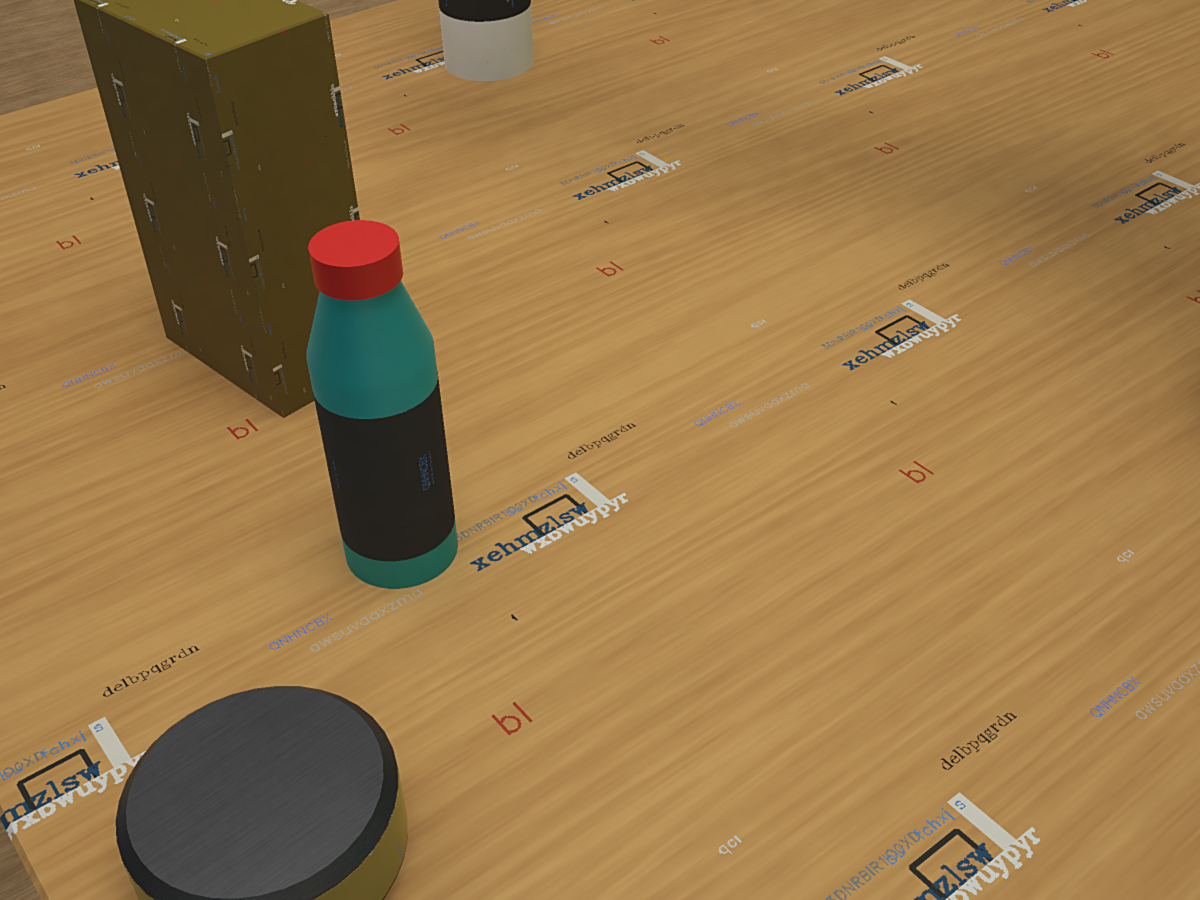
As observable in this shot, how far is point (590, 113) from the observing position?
2.735 ft

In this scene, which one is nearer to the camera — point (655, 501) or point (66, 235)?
point (655, 501)

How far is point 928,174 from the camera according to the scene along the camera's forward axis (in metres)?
0.765

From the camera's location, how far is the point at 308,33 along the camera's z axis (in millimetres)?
521

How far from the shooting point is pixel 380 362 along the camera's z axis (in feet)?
1.484

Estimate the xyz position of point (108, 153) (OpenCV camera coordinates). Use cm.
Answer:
(-29.7, -17.9, 80.4)

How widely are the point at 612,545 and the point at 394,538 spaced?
0.089 m

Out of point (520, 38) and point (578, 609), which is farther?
point (520, 38)

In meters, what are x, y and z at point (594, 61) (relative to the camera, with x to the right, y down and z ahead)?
(-0.004, -0.261, 0.894)

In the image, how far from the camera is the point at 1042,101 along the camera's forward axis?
0.835m

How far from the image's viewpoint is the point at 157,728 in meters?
0.467

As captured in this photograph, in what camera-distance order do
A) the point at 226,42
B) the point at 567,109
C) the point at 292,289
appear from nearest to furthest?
the point at 226,42, the point at 292,289, the point at 567,109

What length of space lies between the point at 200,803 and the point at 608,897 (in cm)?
12.8

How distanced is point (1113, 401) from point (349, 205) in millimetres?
350

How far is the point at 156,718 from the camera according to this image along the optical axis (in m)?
0.470

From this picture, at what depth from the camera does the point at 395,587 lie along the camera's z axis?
0.517m

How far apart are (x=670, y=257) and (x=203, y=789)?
0.393 m
